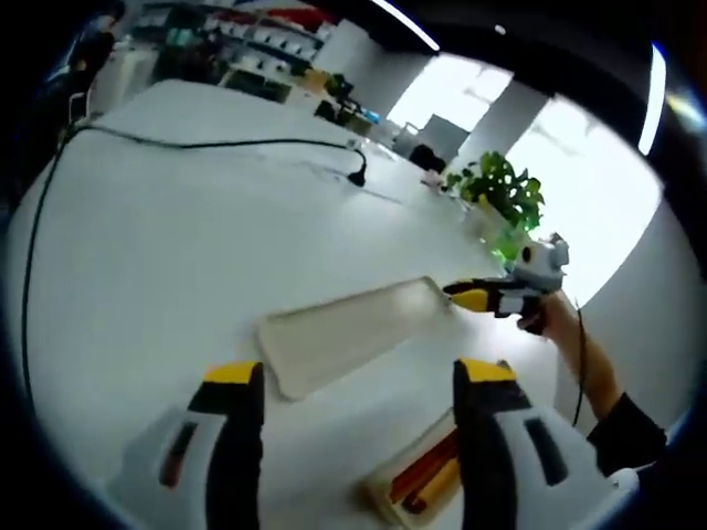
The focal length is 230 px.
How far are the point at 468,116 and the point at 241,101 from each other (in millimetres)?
3079

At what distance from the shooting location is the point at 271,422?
99 mm

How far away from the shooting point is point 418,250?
369 millimetres

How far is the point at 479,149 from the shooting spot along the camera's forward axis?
2301mm

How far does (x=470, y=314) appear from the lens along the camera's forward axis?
12.55 inches

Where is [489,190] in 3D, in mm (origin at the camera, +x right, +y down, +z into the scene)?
(515, -285, 789)

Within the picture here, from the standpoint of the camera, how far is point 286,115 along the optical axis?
581mm

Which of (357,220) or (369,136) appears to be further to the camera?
(369,136)

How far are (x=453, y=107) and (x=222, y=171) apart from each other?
3.54 metres

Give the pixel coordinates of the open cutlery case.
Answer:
(415, 486)

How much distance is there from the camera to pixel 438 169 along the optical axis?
157.0 cm

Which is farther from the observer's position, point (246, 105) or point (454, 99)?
point (454, 99)

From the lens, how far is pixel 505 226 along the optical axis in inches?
29.39

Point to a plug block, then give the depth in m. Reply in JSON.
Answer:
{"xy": [356, 177], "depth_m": 0.415}

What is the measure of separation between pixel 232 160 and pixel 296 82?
266.7 cm

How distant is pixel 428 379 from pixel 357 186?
35.1 centimetres

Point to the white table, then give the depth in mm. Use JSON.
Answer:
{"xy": [166, 255], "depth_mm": 124}

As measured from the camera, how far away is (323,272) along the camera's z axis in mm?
210

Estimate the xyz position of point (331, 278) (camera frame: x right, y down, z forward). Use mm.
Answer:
(-26, 15, 211)

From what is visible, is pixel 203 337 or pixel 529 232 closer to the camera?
pixel 203 337

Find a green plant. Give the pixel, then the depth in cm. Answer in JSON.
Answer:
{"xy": [503, 198], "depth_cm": 76.2}
